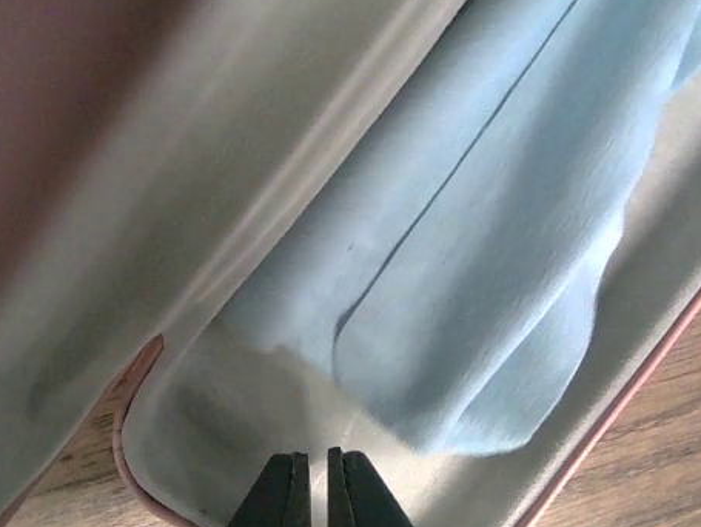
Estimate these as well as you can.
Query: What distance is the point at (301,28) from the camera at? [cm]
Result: 7.8
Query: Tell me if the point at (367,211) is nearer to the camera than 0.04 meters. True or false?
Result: false
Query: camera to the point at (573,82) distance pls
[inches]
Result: 3.6
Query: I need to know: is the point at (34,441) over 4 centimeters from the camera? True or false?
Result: true
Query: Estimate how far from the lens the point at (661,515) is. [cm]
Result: 12.8
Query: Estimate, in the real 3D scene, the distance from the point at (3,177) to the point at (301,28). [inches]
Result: 1.7
